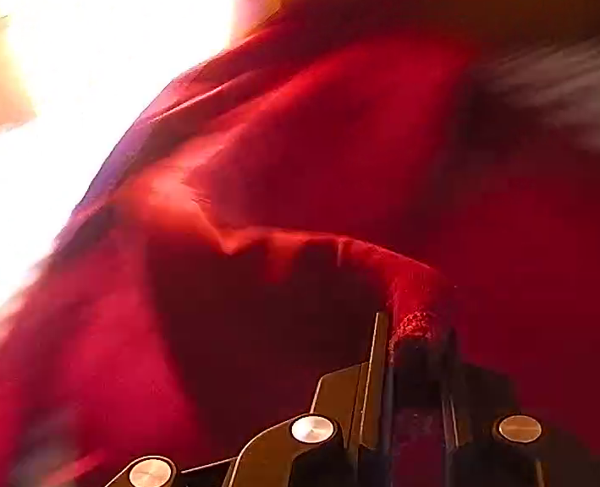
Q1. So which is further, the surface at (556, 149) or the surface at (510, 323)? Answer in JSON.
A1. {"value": "surface at (556, 149)"}

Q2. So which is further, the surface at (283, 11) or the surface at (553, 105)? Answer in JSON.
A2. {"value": "surface at (283, 11)"}

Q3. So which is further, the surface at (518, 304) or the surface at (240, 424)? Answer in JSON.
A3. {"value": "surface at (518, 304)"}

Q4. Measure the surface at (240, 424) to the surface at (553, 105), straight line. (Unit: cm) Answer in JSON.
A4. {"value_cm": 31.9}

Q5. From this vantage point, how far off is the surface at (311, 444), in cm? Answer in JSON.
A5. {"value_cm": 7.8}

